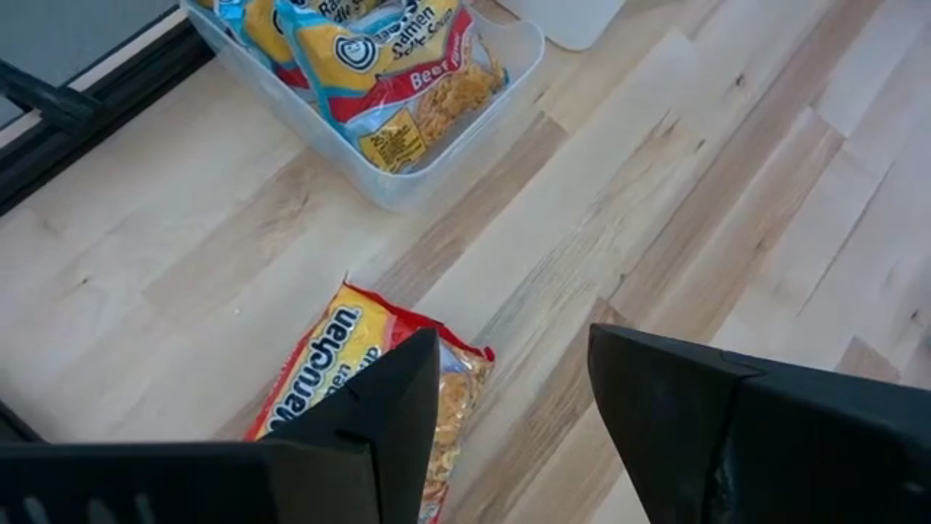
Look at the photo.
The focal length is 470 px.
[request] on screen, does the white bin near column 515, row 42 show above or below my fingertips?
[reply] above
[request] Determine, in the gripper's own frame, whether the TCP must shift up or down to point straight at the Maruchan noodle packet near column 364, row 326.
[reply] down
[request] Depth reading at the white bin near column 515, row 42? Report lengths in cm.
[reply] 37.5 centimeters
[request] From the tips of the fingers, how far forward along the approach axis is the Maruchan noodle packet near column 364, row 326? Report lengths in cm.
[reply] 15.6 centimeters
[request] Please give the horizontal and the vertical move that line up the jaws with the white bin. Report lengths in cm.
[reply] right: 2.5 centimeters / up: 9.6 centimeters
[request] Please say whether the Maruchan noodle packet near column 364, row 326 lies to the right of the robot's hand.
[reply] no
